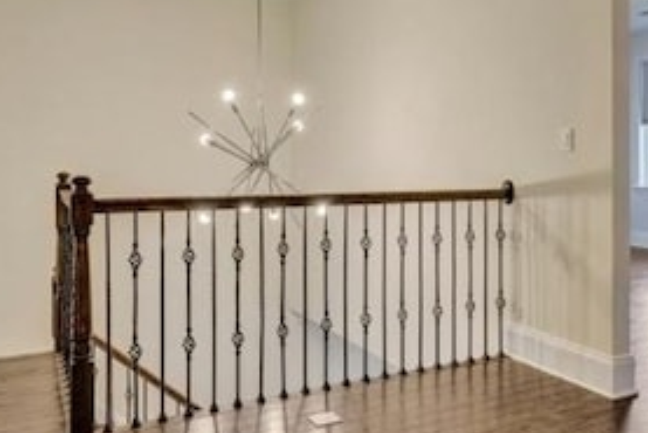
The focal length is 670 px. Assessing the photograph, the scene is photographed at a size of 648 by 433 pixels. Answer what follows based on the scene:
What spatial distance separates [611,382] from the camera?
3266mm

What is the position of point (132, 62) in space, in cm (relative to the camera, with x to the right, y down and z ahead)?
(-172, -141, 615)

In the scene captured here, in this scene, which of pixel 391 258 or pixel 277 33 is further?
pixel 277 33

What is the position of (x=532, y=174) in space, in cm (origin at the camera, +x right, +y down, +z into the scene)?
(119, -25, 375)

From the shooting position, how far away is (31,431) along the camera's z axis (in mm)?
3119

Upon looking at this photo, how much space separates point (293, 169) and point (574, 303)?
3.95m

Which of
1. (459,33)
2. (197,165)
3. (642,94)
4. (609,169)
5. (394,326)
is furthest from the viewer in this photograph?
(642,94)

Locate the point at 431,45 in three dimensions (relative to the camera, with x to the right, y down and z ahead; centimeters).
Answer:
(76, -119, 458)

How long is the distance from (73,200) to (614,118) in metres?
2.50

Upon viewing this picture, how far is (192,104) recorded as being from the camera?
6.41 metres

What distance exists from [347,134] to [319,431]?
326 cm

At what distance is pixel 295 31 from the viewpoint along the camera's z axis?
672 cm

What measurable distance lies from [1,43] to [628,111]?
16.2 feet

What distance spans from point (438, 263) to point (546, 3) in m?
1.70

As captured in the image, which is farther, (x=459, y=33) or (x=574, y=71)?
(x=459, y=33)

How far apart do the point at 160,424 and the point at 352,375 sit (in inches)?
127

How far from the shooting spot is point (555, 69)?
3.51 m

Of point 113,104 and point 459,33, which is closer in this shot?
point 459,33

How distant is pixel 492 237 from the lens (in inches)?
161

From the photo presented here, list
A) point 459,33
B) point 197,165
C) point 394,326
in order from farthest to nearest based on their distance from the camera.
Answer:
1. point 197,165
2. point 394,326
3. point 459,33

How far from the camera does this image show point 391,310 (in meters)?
5.44

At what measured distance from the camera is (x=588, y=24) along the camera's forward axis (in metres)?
3.29

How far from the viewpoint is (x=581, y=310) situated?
11.4 ft
